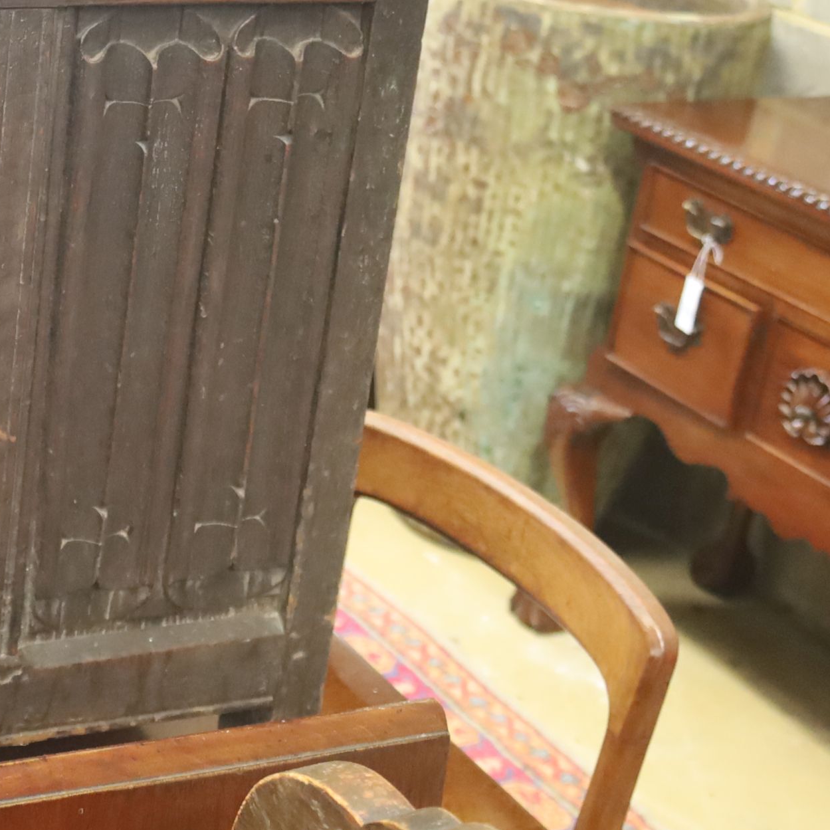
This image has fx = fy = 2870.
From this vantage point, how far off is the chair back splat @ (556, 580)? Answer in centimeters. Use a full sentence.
The chair back splat @ (556, 580) has a depth from the camera of 217.0 cm.
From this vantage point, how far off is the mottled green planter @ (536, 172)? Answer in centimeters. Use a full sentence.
The mottled green planter @ (536, 172) has a depth from the camera of 356.8 cm.
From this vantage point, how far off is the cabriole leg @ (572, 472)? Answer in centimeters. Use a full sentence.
The cabriole leg @ (572, 472) has a depth from the camera of 362.3 cm.
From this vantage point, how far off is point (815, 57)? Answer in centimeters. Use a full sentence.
Point (815, 57) has a depth from the camera of 365.3 cm.
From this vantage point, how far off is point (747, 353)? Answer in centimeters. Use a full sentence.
Point (747, 353) has a depth from the camera of 325.3 cm.
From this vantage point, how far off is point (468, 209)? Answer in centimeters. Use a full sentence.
Point (468, 209) has a depth from the camera of 366.3 cm.
